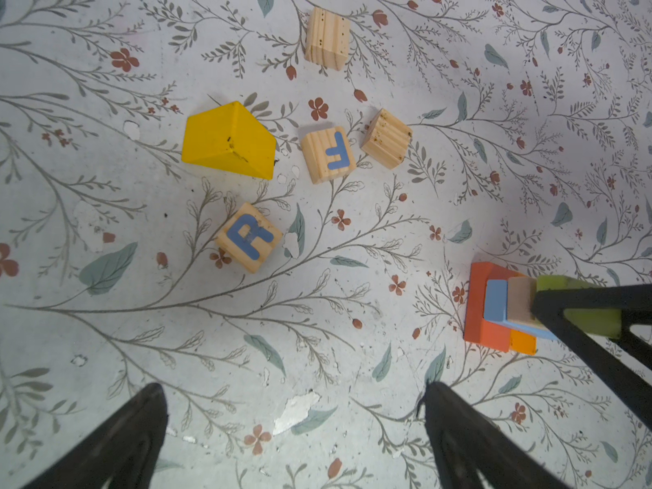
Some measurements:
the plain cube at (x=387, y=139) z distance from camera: 20.4 cm
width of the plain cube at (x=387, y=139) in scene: 3.4 cm
